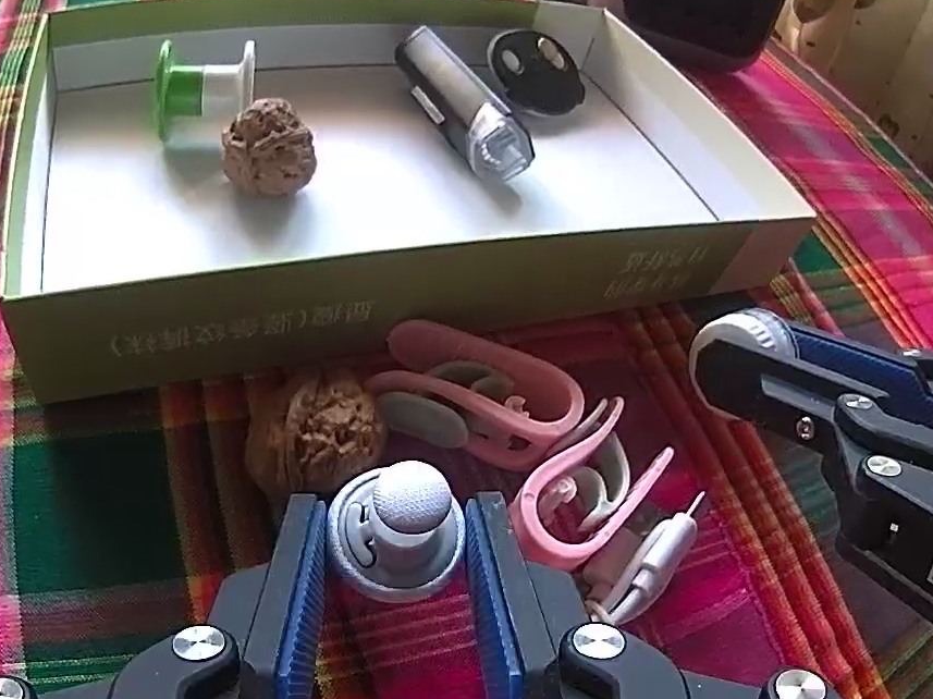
If the image were rotated by four quarter turns, would the walnut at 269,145 sit on the right or left?
=> Left
If the shallow green box at 311,293 were dragged vertically to the bottom of the photo, would the bottom-right quarter contain it?
=> No
The walnut would vanish from the frame earliest under a pan in which direction, left or right?
=> Right
